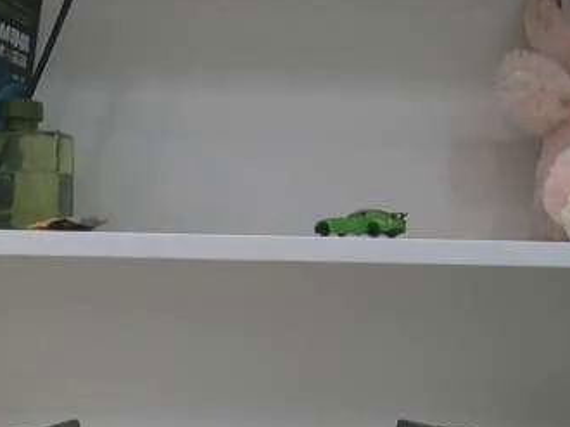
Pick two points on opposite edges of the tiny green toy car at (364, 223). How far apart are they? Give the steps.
Actual size ~ 7.9 cm
Endpoints: (316, 223), (406, 223)
Size in the image = 406 - 316 = 90 px
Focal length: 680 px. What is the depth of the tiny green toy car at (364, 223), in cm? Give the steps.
Depth = focal length * actual size / size in the image = 680 * 7.9 / 90 = 59.7 cm
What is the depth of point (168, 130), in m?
0.735
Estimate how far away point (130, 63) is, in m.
0.730
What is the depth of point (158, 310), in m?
0.747
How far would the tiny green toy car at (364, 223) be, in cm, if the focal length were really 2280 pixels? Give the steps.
Depth = focal length * actual size / size in the image = 2280 * 7.9 / 90 = 200.1 cm
